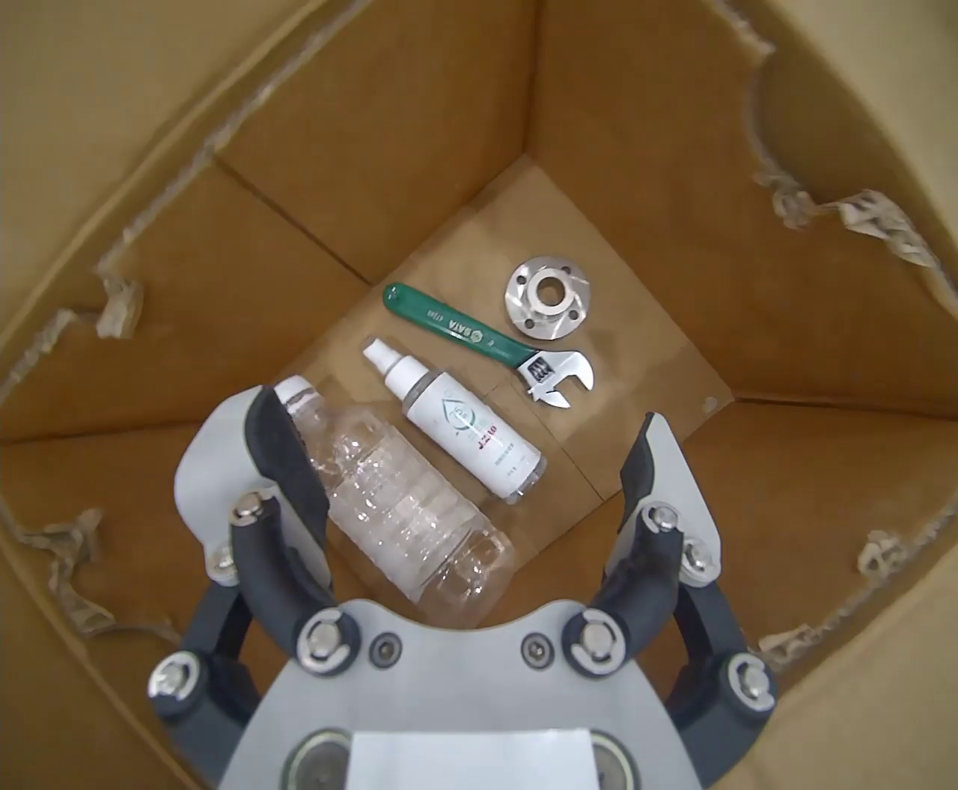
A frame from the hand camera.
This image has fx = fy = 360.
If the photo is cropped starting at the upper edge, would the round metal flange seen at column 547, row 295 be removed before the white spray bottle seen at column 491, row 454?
yes
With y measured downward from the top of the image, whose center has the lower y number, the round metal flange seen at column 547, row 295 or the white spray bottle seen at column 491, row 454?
the round metal flange
